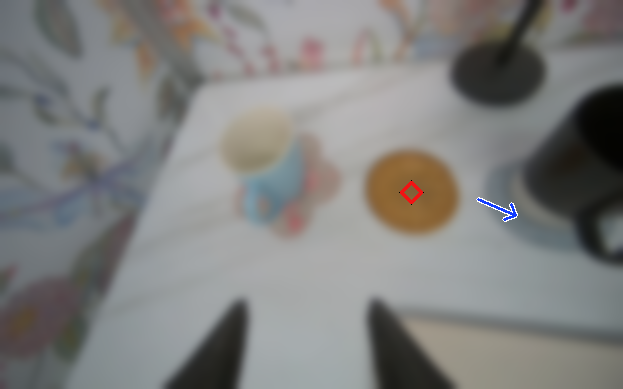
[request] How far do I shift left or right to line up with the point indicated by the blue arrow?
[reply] 9.0 inches to the right.
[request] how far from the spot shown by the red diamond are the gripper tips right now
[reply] 8.9 inches.
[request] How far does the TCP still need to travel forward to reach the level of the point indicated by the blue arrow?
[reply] 5.4 inches.
